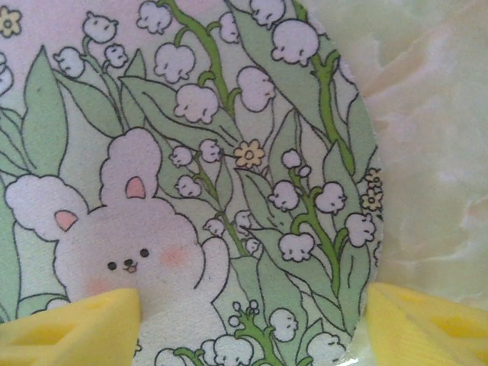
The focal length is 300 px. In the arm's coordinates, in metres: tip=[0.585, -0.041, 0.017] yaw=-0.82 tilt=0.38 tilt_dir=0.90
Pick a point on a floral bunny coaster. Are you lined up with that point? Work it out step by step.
Floral bunny coaster: pixel (229, 175)
Spot straight below the gripper: (251, 297)
Offset right in the image ≈ -0.006 m
Offset up in the image ≈ 0.039 m
Image right, in the arm's axes = (cos(yaw), sin(yaw)) = (cos(-0.82), sin(-0.82)) = (0.682, -0.731)
Image up, in the arm's axes = (-sin(yaw), cos(yaw)) = (0.731, 0.682)
Move = offset right × image right + offset up × image up = -0.006 × (0.682, -0.731) + 0.039 × (0.731, 0.682) = (0.024, 0.031) m
Goal = tip + move = (0.585, -0.041) + (0.024, 0.031) = (0.609, -0.010) m
Length of the move = √(0.024² + 0.031²) = 0.039 m
Lined up (within 0.02 m)? 0.039 ≥ 0.02, so no
